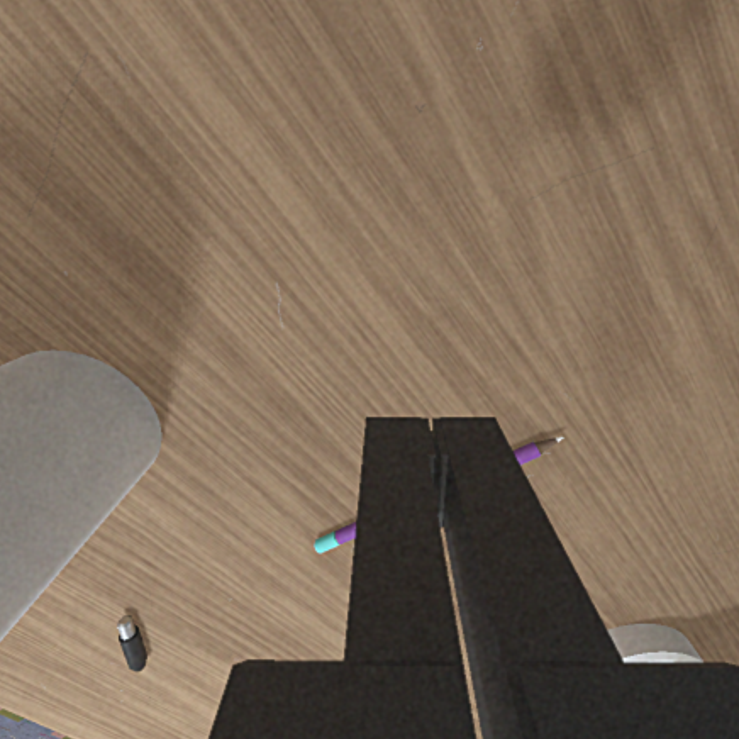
Q1. Tell me whether point (78,453) is closer to the camera than the mug at (9,499).
A1. no

Q2. Which is nearer to us in this shot, the plug at (131,644) or point (350,34)?
A2. Point (350,34) is closer to the camera.

Q3. What's the camera's distance to point (665,205) in cm? Round it.
A3. Roughly 14 cm from the viewpoint.

